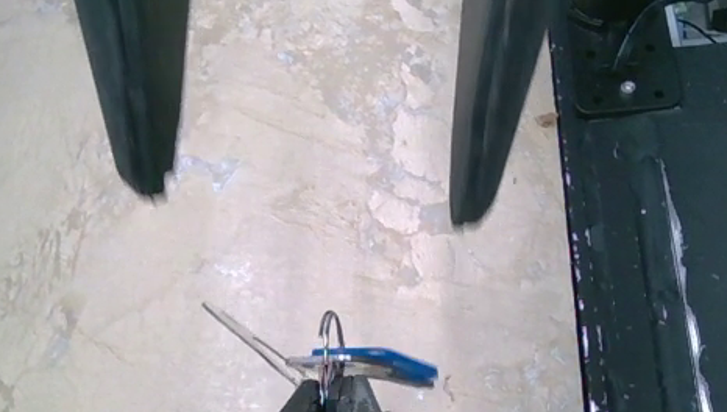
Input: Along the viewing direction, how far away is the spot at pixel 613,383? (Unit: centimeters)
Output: Maybe 38.4 cm.
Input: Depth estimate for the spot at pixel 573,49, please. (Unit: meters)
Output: I'd say 0.495 m.
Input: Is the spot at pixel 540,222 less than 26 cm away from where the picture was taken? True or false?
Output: False.
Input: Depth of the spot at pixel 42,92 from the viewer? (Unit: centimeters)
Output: Depth: 59.6 cm.
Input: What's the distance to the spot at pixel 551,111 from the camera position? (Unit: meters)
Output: I'd say 0.485 m.
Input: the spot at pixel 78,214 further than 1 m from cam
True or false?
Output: False.
